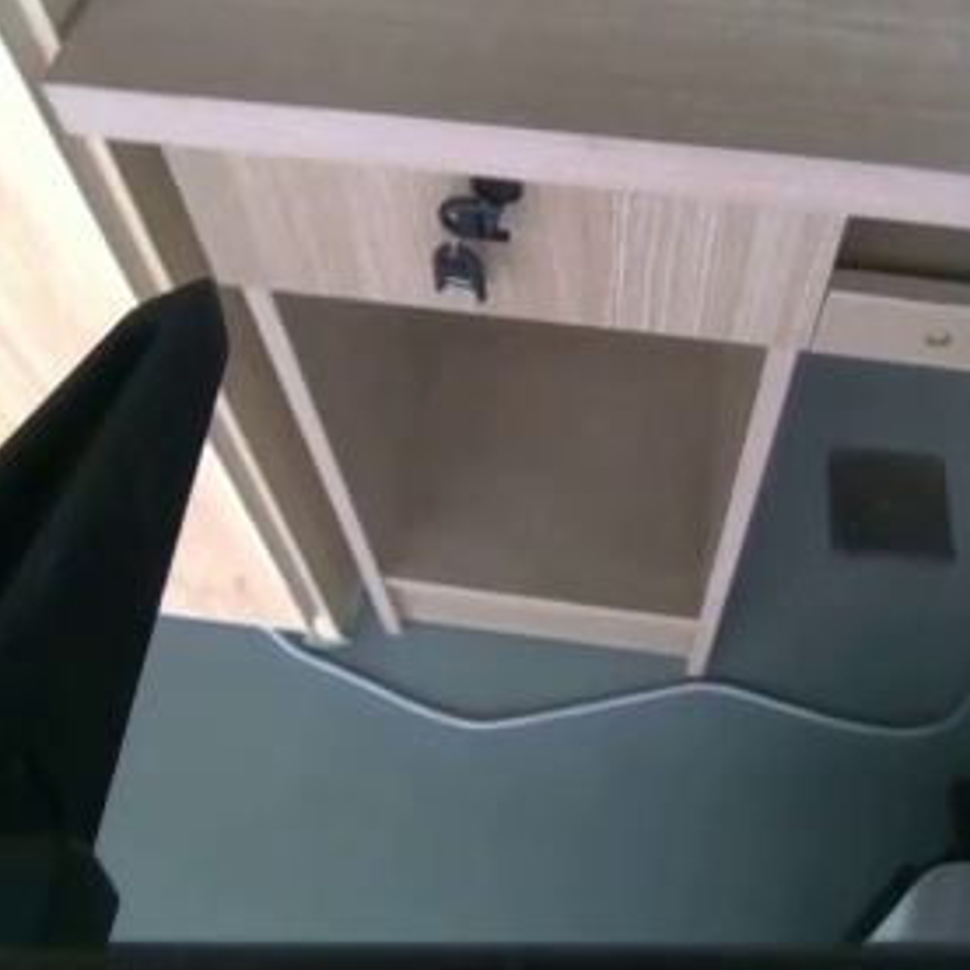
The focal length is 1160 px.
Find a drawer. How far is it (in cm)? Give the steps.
Position in the image: (688, 267)
Edge pixels: (194, 215), (825, 281)
Apparent span = sqrt((825 - 194)**2 + (281 - 215)**2) = 634 px
Real span ~ 27.9 cm
Distance = focal length * real span / apparent span = 1160 * 27.9 / 634 = 51.0 cm
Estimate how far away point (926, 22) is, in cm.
45.6
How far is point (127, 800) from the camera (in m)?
0.97
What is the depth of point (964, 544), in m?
1.08
